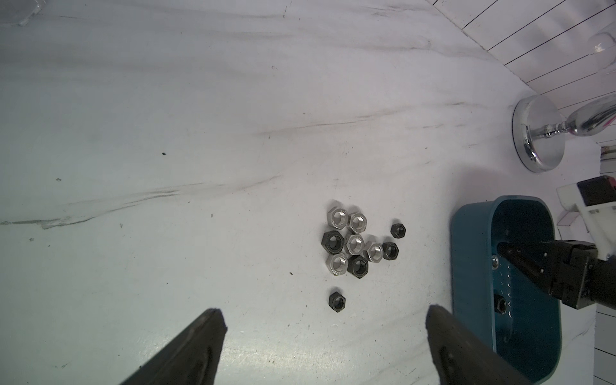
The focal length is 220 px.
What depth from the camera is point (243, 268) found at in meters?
0.224

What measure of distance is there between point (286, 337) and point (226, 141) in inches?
8.17

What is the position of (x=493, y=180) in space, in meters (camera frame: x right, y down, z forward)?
(0.324, -0.021, 0.395)

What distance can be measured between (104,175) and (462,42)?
54.3 cm

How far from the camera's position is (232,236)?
22.2 centimetres

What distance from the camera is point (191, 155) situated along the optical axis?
21.2 cm

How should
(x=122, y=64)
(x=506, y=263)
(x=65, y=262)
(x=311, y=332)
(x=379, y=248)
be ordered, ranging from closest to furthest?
1. (x=65, y=262)
2. (x=122, y=64)
3. (x=311, y=332)
4. (x=379, y=248)
5. (x=506, y=263)

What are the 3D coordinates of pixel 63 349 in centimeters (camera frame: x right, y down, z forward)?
(-19.9, 11.5, 17.0)

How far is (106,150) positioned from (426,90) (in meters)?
0.409

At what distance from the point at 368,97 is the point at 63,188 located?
0.329 m

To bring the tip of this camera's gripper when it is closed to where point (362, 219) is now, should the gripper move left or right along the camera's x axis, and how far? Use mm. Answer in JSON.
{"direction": "right", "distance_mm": 58}

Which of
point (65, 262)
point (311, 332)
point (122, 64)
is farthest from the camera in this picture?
point (311, 332)

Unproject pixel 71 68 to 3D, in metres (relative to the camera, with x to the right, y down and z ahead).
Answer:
(-0.207, -0.099, 0.183)

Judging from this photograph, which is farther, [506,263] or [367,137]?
[506,263]

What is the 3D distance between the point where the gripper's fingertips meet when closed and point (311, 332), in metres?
0.181

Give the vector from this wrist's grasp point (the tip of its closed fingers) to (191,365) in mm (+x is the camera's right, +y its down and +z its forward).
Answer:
(-39, -1, -29)

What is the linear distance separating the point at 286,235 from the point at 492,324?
0.891 feet

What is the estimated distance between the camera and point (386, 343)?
11.19 inches

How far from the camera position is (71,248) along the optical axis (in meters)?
0.175

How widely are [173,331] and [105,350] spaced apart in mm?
48

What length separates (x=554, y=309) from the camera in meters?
0.322

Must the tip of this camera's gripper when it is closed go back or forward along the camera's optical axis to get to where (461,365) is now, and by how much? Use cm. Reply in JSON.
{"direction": "back", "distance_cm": 2.0}

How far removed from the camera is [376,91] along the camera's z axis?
1.005 ft

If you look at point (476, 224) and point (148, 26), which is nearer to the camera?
point (148, 26)

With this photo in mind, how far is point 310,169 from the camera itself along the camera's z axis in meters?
0.260

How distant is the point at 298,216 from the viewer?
250 millimetres

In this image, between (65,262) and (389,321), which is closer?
(65,262)
